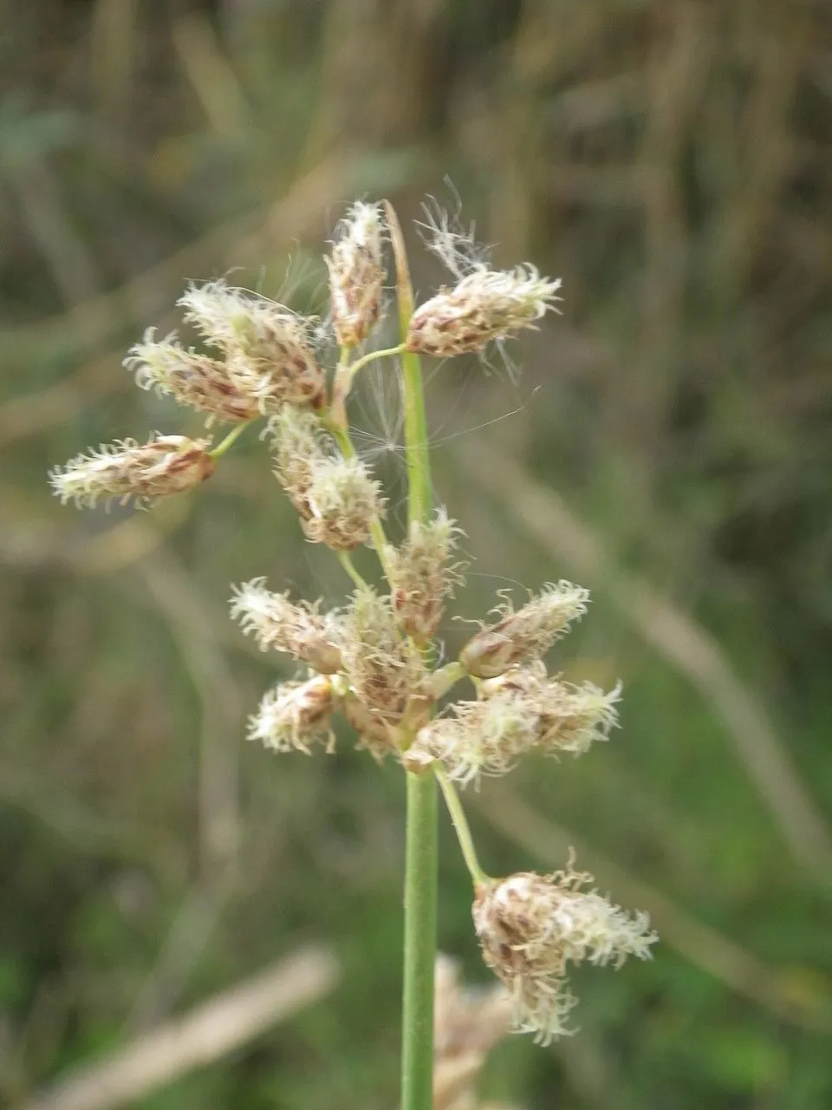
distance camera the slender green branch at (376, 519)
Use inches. roughly 3.8 inches
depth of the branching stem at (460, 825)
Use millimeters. roughly 102 millimeters
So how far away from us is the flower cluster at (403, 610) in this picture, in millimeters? roughly 96 millimeters
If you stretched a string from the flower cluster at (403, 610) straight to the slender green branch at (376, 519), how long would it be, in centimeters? roughly 0.6 centimeters
